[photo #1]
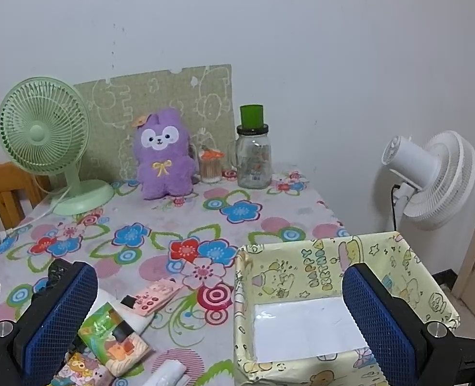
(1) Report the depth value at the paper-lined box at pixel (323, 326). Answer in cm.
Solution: 31.3
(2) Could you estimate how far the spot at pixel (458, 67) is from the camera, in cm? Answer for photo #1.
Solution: 73.8
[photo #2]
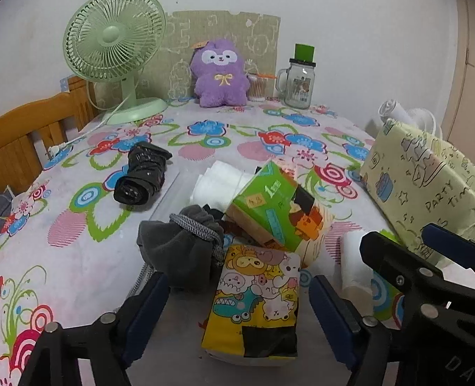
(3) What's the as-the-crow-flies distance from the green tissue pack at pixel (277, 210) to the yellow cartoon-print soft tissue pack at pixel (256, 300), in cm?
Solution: 6.1
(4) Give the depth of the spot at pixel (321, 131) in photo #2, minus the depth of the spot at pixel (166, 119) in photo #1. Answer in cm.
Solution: -28.7
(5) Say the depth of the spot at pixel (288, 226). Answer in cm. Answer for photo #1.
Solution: 52.9
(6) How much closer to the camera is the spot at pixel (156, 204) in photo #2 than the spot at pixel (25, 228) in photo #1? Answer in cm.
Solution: 33.7
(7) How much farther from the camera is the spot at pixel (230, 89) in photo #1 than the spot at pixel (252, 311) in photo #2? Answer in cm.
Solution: 61.7
